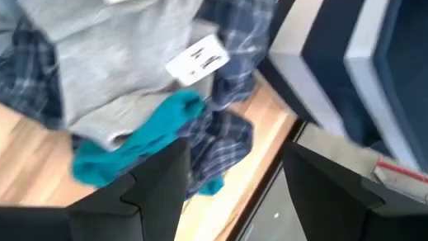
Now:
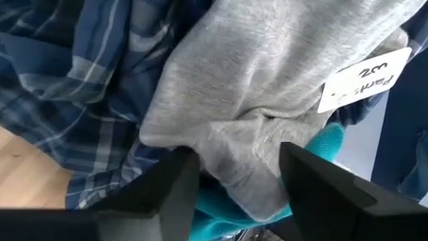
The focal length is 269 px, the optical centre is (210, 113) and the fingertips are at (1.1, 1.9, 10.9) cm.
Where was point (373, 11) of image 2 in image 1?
[149, 30]
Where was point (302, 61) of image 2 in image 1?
[133, 60]
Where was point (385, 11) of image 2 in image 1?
[157, 27]
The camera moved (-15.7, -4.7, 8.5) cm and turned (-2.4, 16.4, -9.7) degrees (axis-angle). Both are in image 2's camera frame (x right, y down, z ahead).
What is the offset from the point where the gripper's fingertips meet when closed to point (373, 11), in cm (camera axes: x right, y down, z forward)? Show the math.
Match in image 1: (149, 30)
Lens distortion: small
With the camera's turn undone = (149, 30) rotated by (2.4, -16.4, 9.7) degrees = (77, -10)
Shift in x = 77 - 373 = -296 px
Pixels from centre = 77 - 210 = -133 px
Depth = (focal length * move right - pixels from centre * move ahead) / shift = (269 * (-15.7) - (-133) * 8.5) / (-296) = (-4223.3 - (-1130.5)) / (-296) = -3092.8 / (-296) = 10.4 cm
Right of the camera = (x - centre x) * depth / focal length = (373 - 210) * 10.4 / 269 = 6.3 cm
Down from the camera = (y - centre y) * depth / focal length = (11 - 113) * 10.4 / 269 = -3.9 cm
Offset = (right, down, depth) - fingertips = (6.3, -3.9, 10.4) - (1.1, 1.9, 10.9) = (5.2, -5.8, -0.5) cm
Would the fingertips close on that exact spot? no
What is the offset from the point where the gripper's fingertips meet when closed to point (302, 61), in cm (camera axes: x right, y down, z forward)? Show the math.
Match in image 1: (133, 60)
Lens distortion: small
With the camera's turn undone = (133, 60) rotated by (2.4, -16.4, 9.7) degrees = (52, 19)
Shift in x = 52 - 302 = -250 px
Pixels from centre = 52 - 210 = -158 px
Depth = (focal length * move right - pixels from centre * move ahead) / shift = (269 * (-15.7) - (-158) * 8.5) / (-250) = (-4223.3 - (-1343)) / (-250) = -2880.3 / (-250) = 11.5 cm
Right of the camera = (x - centre x) * depth / focal length = (302 - 210) * 11.5 / 269 = 3.9 cm
Down from the camera = (y - centre y) * depth / focal length = (61 - 113) * 11.5 / 269 = -2.2 cm
Offset = (right, down, depth) - fingertips = (3.9, -2.2, 11.5) - (1.1, 1.9, 10.9) = (2.8, -4.1, 0.6) cm
Would the fingertips close on that exact spot? no
